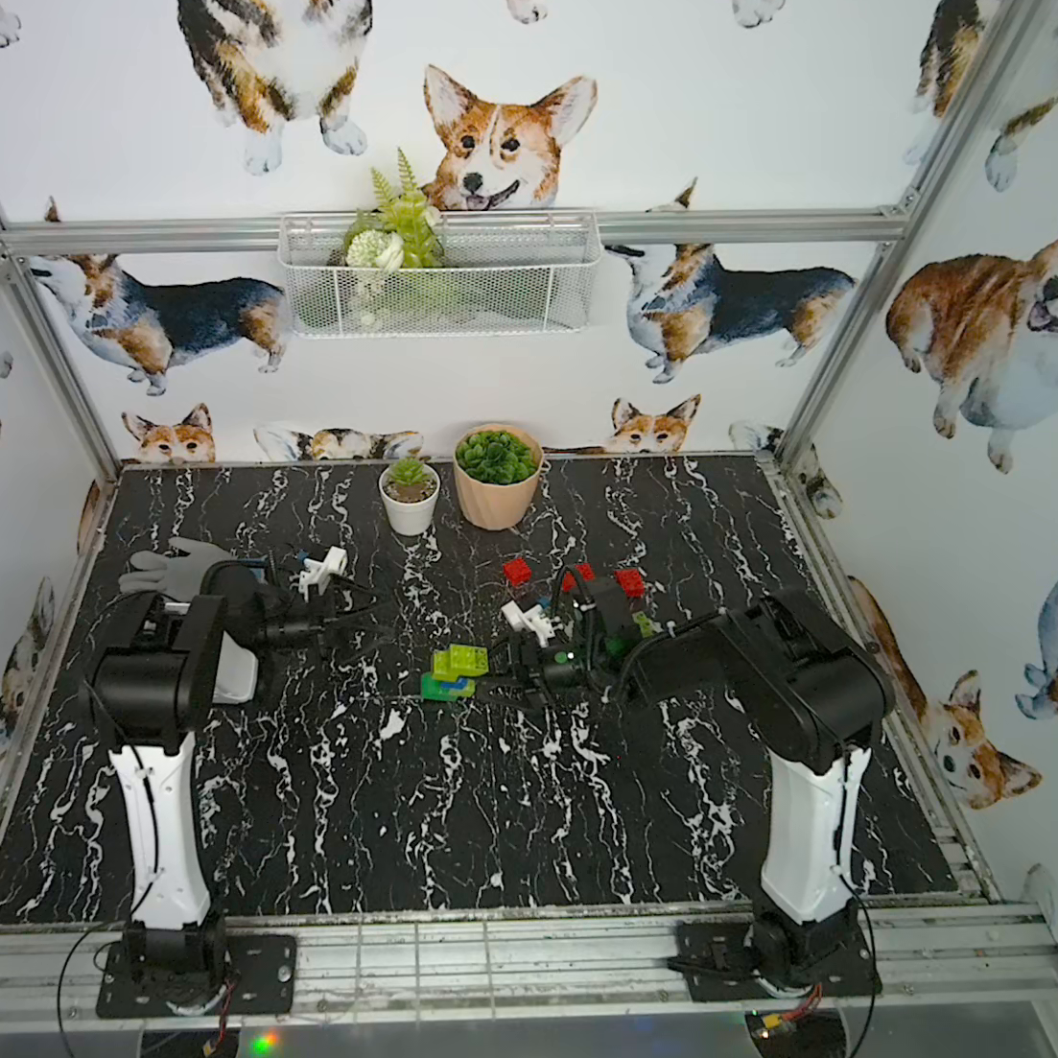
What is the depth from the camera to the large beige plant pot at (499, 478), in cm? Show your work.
Edge pixels: (499, 423), (499, 533)
Actual size: about 17.1 cm
Size in the image = 533 - 423 = 110 px
Focal length: about 720 px
Distance = focal length * actual size / size in the image = 720 * 17.1 / 110 = 111.9 cm
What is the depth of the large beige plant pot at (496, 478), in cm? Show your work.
Edge pixels: (452, 478), (540, 478)
Actual size: about 13.1 cm
Size in the image = 540 - 452 = 88 px
Distance = focal length * actual size / size in the image = 720 * 13.1 / 88 = 107.2 cm
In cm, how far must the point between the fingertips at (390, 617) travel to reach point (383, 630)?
4.9
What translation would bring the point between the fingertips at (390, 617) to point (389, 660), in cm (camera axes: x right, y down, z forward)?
-0.5, 7.2, 9.0
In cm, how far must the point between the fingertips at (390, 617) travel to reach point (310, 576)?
11.8
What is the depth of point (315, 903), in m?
0.804
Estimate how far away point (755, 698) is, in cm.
56.9
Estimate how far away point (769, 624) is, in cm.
62.6
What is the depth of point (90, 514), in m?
1.229
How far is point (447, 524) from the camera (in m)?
1.158
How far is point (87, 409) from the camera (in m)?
1.159
